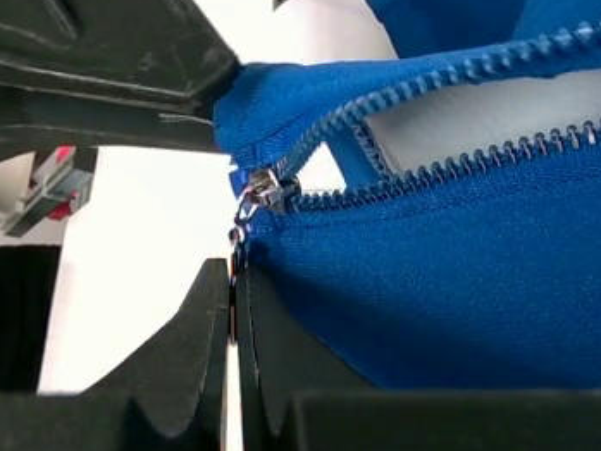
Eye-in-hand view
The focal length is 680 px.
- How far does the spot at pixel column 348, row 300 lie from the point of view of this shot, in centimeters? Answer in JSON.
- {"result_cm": 13.3}
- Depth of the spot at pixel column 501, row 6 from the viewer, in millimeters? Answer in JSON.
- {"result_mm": 256}
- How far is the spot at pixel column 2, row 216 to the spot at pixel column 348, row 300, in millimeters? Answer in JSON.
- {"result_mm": 991}
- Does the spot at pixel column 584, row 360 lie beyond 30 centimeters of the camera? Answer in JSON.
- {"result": false}
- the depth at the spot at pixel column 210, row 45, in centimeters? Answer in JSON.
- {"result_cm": 12.7}
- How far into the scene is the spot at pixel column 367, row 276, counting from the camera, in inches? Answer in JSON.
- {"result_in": 5.1}
